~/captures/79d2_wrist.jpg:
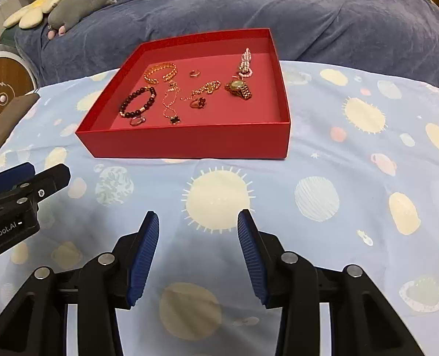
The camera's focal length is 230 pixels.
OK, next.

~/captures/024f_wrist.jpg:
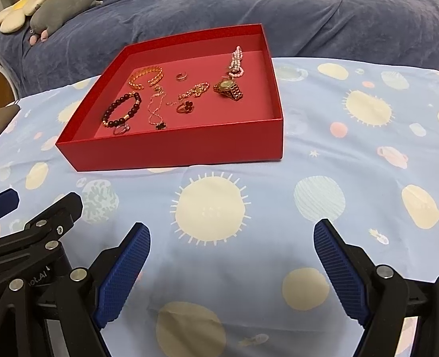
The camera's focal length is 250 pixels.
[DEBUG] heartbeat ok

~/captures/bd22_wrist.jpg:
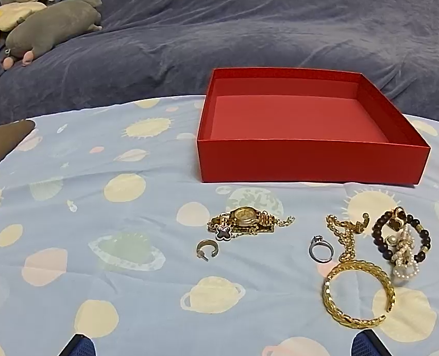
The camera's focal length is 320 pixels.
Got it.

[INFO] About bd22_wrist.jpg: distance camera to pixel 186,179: 33 centimetres
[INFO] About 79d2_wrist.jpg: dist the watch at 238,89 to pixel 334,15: 62 centimetres
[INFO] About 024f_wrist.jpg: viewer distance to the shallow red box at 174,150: 22 centimetres
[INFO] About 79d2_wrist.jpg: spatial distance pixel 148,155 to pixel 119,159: 4 centimetres
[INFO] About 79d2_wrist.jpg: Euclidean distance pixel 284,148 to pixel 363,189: 10 centimetres
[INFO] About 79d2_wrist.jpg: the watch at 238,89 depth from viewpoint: 28 centimetres
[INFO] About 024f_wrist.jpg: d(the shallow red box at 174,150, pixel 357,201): 17 centimetres
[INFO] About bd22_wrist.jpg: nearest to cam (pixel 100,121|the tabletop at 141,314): The tabletop at 141,314
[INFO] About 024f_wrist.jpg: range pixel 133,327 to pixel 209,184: 14 centimetres
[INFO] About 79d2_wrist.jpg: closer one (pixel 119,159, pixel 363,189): Pixel 363,189
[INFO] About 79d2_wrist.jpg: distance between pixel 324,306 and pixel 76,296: 17 centimetres
